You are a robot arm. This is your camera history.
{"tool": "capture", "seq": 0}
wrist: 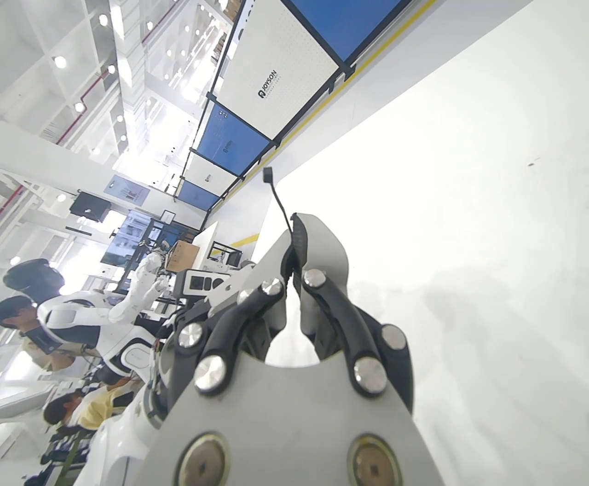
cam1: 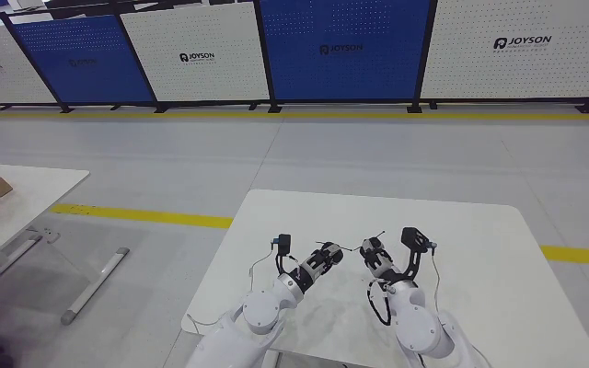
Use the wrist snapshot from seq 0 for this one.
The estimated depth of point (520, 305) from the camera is 0.15 m.
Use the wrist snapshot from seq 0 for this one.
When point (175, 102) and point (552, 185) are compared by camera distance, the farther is point (175, 102).
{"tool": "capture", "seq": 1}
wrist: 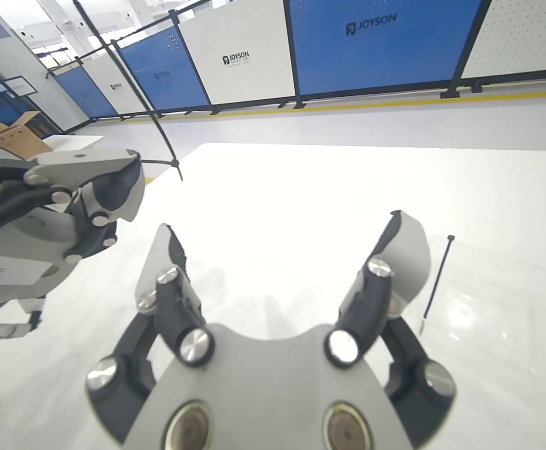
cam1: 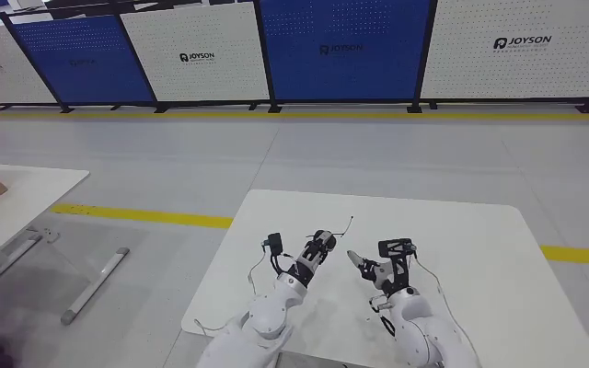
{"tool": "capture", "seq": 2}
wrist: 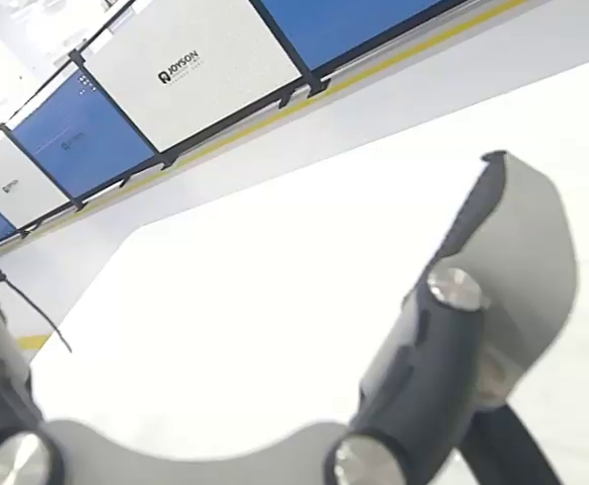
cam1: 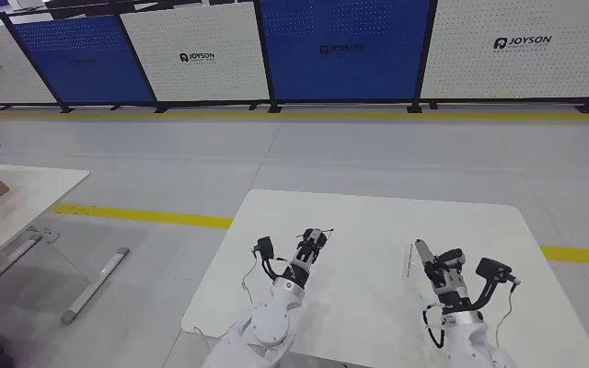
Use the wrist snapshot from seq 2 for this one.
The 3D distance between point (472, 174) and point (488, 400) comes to 0.34 m.
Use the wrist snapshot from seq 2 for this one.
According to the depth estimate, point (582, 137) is 0.35 m from the camera.
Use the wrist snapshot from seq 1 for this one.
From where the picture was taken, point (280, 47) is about 1.76 m away.
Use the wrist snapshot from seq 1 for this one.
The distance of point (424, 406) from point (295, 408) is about 0.04 m.
